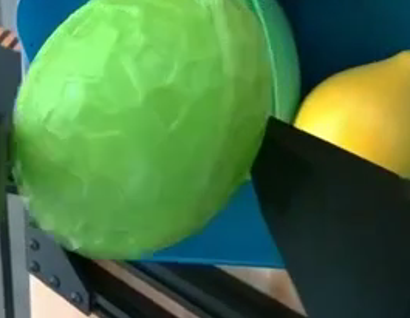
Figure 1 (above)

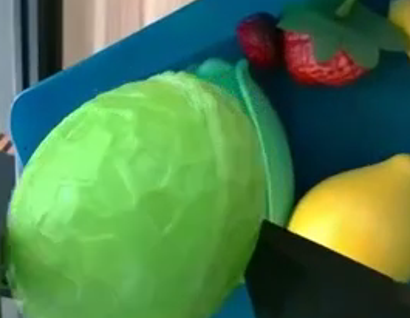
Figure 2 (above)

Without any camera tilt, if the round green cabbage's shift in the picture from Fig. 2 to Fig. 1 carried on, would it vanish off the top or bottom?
top

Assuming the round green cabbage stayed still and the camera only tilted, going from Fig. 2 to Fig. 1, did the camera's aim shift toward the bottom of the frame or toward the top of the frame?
toward the bottom of the frame

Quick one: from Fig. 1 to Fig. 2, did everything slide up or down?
down

